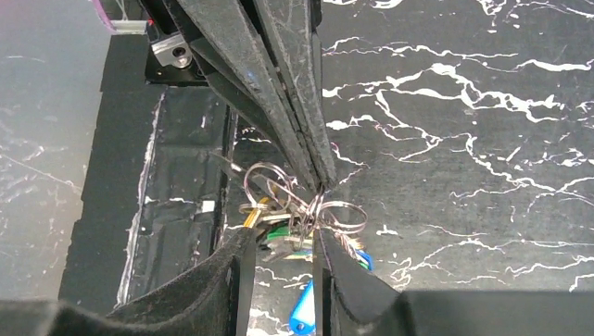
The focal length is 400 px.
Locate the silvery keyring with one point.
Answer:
(273,184)

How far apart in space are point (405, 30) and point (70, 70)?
32.3cm

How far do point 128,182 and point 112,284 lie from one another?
3.37 inches

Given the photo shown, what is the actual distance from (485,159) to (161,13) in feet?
0.903

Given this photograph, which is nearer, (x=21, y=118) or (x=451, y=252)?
(x=451, y=252)

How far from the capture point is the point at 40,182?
1.159ft

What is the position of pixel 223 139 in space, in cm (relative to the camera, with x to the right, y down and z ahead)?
(-6.4, -2.5, 35.8)

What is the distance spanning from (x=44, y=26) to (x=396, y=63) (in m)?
0.353

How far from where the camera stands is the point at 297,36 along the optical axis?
131 millimetres

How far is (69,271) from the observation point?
32.3 cm

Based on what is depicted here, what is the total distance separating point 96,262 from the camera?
32.4cm

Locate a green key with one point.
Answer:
[281, 232]

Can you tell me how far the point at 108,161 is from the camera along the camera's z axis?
13.97 inches

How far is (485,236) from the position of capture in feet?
1.020

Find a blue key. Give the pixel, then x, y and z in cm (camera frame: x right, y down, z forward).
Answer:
(302, 309), at (0.4, 10.7, 29.6)

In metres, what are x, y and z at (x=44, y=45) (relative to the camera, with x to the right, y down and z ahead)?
(-0.251, -0.121, 0.407)

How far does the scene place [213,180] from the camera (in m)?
0.345

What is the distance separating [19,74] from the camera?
397 mm

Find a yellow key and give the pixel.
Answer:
[253, 214]

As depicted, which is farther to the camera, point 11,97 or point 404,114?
point 11,97

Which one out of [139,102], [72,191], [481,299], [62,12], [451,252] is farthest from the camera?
[62,12]
